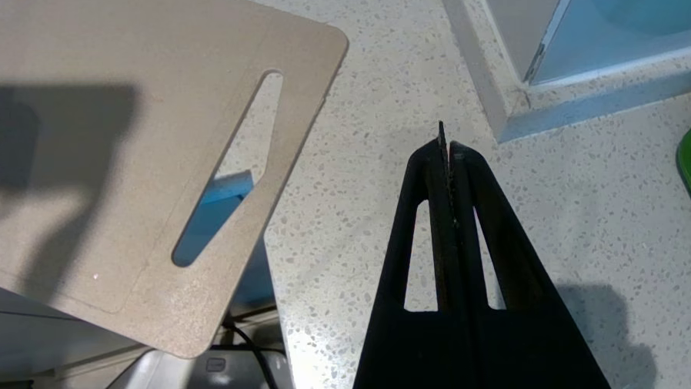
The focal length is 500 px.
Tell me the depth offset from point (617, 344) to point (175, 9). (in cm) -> Estimated 9.0 centimetres.
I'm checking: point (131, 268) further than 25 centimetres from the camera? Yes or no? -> Yes
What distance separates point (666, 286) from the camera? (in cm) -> Looks like 31.0 centimetres.
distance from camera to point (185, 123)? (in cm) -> Estimated at 36.0 centimetres.
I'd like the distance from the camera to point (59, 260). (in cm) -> Its depth is about 32.7 centimetres.
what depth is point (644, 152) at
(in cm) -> Close to 34.8 centimetres.
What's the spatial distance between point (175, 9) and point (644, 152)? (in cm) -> About 37.6 centimetres.
